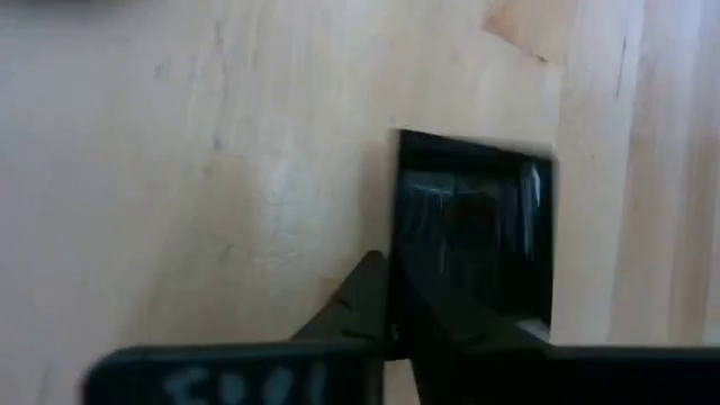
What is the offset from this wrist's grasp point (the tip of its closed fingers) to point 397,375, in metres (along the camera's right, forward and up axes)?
(0.001, 0.005, -0.034)

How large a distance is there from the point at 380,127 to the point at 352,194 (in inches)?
0.88

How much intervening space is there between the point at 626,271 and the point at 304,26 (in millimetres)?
168

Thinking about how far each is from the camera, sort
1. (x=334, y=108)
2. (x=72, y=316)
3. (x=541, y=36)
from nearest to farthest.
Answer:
(x=72, y=316)
(x=334, y=108)
(x=541, y=36)

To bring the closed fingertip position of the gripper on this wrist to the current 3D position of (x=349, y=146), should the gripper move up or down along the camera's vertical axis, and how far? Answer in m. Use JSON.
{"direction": "up", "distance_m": 0.037}

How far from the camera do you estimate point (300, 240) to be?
0.102m

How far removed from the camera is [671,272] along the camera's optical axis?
0.176 m

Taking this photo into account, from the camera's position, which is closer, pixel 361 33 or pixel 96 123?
pixel 96 123

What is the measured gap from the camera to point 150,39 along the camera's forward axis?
3.42 inches

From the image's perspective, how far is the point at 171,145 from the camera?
0.089 metres

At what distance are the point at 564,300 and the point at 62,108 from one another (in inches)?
6.78

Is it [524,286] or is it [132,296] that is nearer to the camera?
[132,296]

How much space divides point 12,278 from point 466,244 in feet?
0.368

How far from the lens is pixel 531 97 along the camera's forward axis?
0.137 meters

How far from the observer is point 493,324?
0.065 metres

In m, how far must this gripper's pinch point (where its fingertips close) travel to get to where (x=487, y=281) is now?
0.030

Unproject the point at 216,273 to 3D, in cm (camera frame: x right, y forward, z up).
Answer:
(-3.8, 9.3, -1.7)

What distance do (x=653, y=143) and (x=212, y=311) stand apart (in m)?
0.199

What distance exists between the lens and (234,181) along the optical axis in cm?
9.5

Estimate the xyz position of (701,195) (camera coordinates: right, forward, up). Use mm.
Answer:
(175, 186, 6)

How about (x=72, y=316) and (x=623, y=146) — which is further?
(x=623, y=146)

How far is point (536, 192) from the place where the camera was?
123 mm

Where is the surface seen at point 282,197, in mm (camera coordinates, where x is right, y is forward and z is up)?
(-22, 100, 2)

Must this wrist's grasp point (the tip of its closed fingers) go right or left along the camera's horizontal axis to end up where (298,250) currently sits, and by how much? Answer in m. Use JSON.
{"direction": "left", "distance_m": 0.028}

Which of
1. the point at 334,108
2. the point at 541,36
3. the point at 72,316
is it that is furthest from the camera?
the point at 541,36

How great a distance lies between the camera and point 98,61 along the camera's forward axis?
0.271ft
